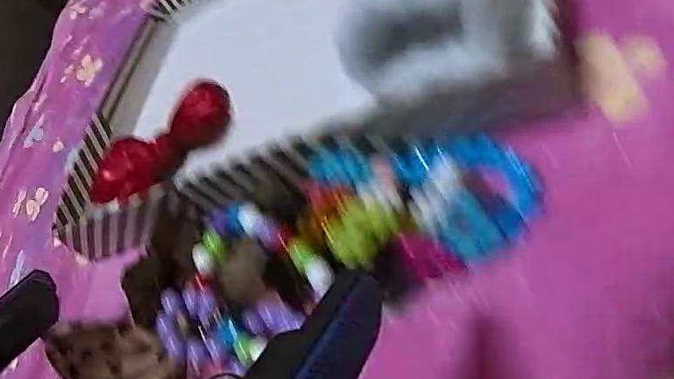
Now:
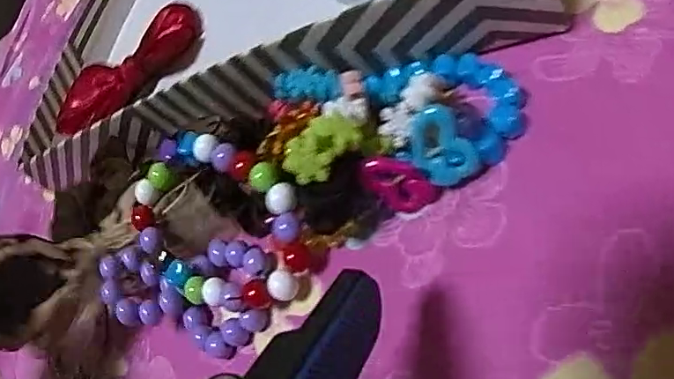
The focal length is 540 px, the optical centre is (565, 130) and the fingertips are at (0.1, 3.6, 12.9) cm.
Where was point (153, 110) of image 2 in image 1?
[194, 189]
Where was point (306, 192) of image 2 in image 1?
[344, 269]
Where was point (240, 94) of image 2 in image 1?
[277, 177]
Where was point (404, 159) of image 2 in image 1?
[432, 234]
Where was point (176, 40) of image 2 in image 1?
[209, 119]
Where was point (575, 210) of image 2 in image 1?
[589, 280]
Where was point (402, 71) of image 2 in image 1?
[425, 153]
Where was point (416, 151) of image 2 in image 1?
[443, 228]
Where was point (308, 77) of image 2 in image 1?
[339, 159]
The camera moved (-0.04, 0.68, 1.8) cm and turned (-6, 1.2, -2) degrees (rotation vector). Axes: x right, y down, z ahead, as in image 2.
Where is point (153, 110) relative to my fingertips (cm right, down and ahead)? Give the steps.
Match in image 1: (194, 189)
Lens distortion: too large to triangulate
Depth by eye ≈ 17.0 cm
Right of the camera ≈ -16.5 cm
Down from the camera ≈ -0.8 cm
From the fingertips = (right, down, depth) - fingertips = (-16.5, -0.8, 17.0) - (0.1, 3.6, 12.9) = (-16.6, -4.4, 4.1) cm
Is that point where the fingertips would close? no
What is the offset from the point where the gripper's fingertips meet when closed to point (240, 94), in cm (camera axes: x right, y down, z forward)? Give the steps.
Match in image 1: (277, 177)
Lens distortion: too large to triangulate
Depth by eye ≈ 17.3 cm
Right of the camera ≈ -12.0 cm
Down from the camera ≈ -1.3 cm
From the fingertips = (right, down, depth) - fingertips = (-12.0, -1.3, 17.3) - (0.1, 3.6, 12.9) = (-12.1, -4.9, 4.4) cm
Is that point where the fingertips would close? no
